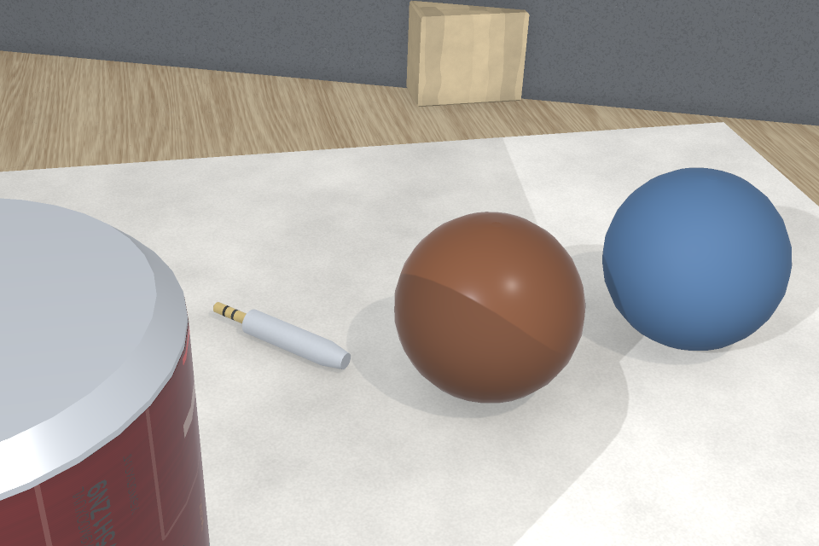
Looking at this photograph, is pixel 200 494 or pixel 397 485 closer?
pixel 200 494

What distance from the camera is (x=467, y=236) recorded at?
282 mm

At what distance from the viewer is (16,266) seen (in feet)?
0.512

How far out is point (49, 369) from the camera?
0.136 meters

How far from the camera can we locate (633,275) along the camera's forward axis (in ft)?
1.008

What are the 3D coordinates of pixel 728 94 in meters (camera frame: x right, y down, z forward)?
(0.724, -0.406, 2.410)

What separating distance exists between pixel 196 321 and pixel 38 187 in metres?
0.114

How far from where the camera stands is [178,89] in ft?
8.099

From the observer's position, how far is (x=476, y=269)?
0.275 m

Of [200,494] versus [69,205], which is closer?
[200,494]

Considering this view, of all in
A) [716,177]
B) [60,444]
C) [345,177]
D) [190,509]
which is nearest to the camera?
[60,444]

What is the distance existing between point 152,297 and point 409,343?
14.3cm

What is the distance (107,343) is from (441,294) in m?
0.144

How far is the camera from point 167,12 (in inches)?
98.88

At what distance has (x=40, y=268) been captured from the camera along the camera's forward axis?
15.6 centimetres

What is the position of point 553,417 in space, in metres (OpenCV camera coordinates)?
(0.041, 0.041, 0.302)

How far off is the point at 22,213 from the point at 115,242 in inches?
0.73

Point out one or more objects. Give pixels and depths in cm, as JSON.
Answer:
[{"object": "plug", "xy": [287, 337], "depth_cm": 31.8}]
